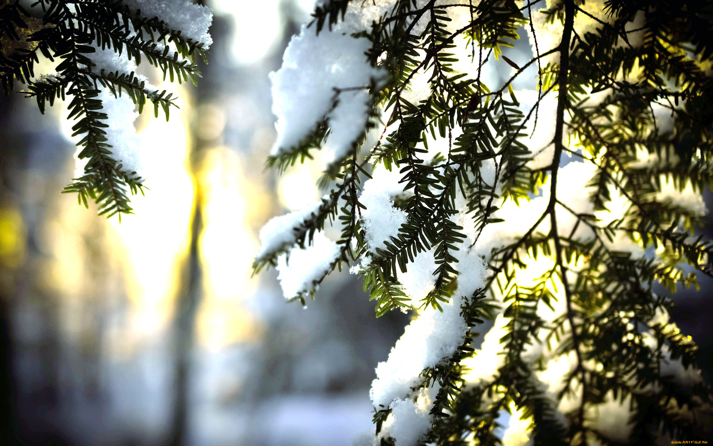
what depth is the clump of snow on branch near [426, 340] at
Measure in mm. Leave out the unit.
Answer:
229
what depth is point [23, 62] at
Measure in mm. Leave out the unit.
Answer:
212
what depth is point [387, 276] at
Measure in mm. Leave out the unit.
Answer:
202
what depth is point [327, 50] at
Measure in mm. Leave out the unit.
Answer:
180
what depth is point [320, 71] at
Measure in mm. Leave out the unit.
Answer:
177
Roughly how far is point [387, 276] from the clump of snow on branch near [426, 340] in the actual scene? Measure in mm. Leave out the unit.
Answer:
54
